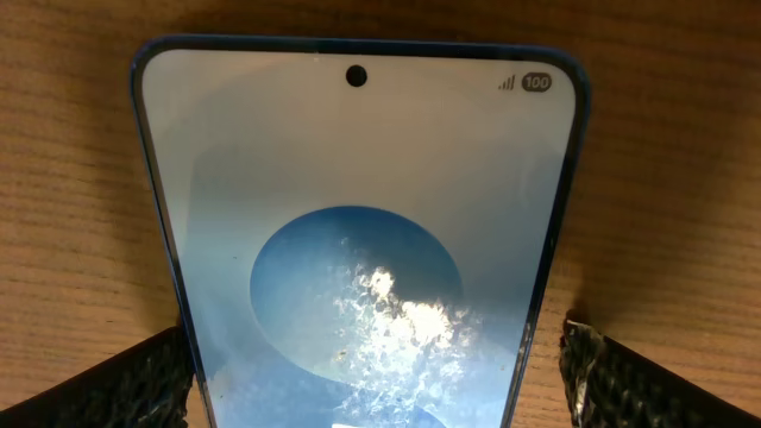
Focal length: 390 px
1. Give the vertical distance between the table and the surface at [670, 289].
approx. 0 mm
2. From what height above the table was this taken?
approx. 73 mm
